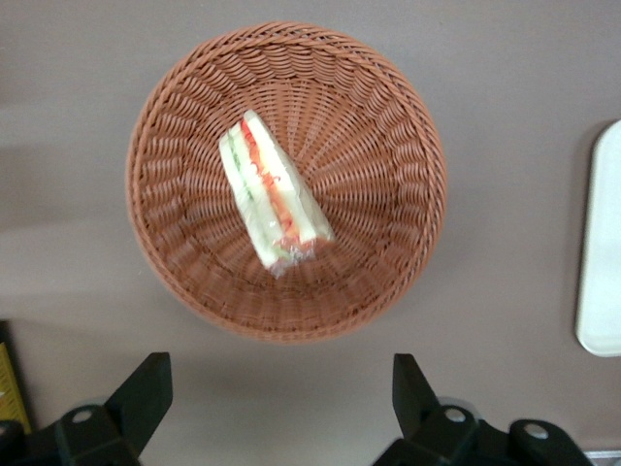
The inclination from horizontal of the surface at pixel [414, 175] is 66°.
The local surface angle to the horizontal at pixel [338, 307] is 58°.
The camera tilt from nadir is 15°.
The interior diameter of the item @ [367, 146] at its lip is 10.7 in.
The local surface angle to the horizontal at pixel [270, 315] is 57°.
